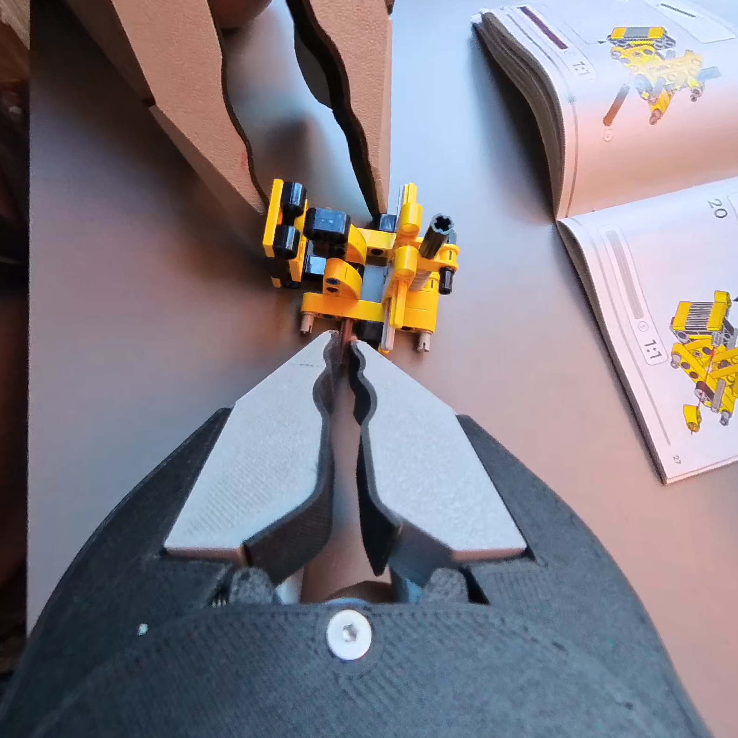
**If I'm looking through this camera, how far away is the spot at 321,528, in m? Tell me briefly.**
The spot at 321,528 lies at roughly 0.076 m from the camera.

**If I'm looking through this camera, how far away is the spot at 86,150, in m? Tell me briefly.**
The spot at 86,150 lies at roughly 0.162 m from the camera.

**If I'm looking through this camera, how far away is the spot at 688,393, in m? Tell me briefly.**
The spot at 688,393 lies at roughly 0.165 m from the camera.

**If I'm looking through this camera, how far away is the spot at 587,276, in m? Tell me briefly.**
The spot at 587,276 lies at roughly 0.172 m from the camera.

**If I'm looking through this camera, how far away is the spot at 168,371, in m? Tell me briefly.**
The spot at 168,371 lies at roughly 0.146 m from the camera.

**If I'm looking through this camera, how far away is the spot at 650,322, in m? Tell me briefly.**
The spot at 650,322 lies at roughly 0.170 m from the camera.

